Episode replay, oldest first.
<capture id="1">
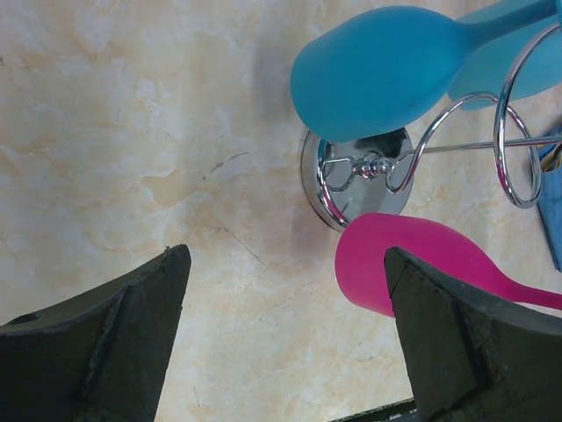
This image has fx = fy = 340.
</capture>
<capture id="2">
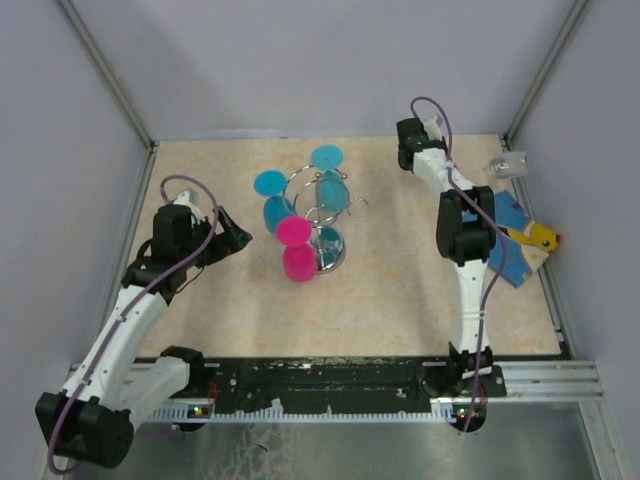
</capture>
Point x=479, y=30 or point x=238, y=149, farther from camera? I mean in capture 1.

point x=238, y=149

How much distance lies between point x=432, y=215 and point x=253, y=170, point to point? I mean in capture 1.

approximately 10.3in

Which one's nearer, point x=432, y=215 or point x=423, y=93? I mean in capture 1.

point x=423, y=93

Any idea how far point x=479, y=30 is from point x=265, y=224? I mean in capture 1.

approximately 8.7in

